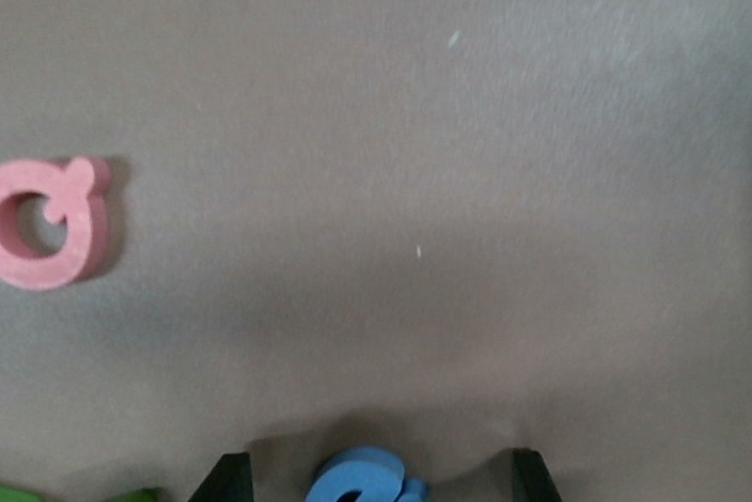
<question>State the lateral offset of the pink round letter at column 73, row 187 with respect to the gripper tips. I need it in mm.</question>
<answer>Maybe 75 mm left.</answer>
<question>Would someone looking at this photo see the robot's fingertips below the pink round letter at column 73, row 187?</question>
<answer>Yes.</answer>
